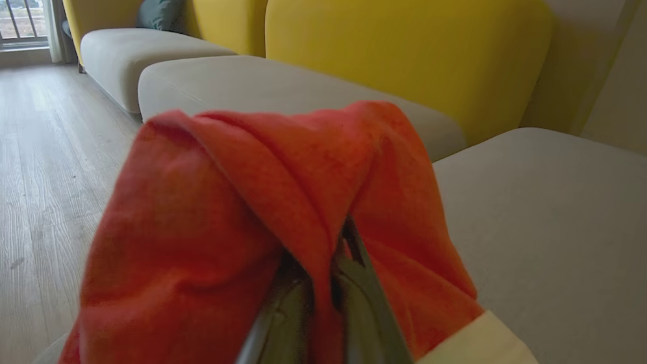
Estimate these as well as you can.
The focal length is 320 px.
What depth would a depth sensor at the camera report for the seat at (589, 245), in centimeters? 38.0 cm.
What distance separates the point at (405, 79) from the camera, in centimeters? 101.4 cm.
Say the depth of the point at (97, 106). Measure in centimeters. 170.9 cm.
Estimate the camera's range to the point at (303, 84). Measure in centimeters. 96.6 cm.
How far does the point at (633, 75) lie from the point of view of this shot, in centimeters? 91.6 cm.
